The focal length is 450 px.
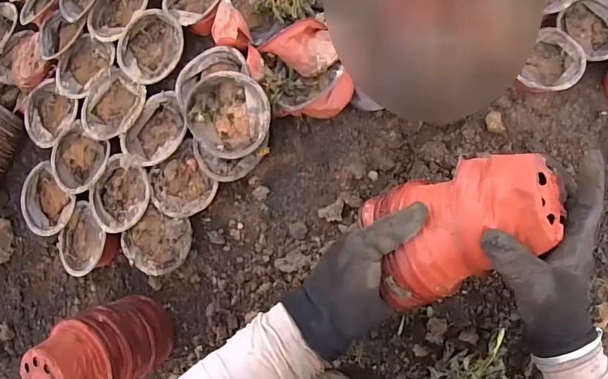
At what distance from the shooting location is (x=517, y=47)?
20.13 inches

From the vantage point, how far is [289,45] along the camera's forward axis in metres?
0.502

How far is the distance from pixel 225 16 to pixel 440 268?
42.4 cm

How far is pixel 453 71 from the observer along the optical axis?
1.733 feet

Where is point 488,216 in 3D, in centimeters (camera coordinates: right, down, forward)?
(12.9, 1.8, 29.6)

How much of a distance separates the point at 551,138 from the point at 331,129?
295 mm

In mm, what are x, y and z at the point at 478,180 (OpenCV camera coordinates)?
(126, -8, 310)

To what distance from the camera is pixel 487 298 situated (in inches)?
18.60

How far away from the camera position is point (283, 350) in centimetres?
31.6

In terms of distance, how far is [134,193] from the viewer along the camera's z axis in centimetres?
59.0

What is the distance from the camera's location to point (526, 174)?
0.940ft

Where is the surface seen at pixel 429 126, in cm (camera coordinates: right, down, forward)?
(15.7, -8.3, 55.8)

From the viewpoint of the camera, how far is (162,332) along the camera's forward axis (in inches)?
22.82

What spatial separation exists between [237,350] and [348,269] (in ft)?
0.342

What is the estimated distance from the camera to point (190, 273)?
60.3cm
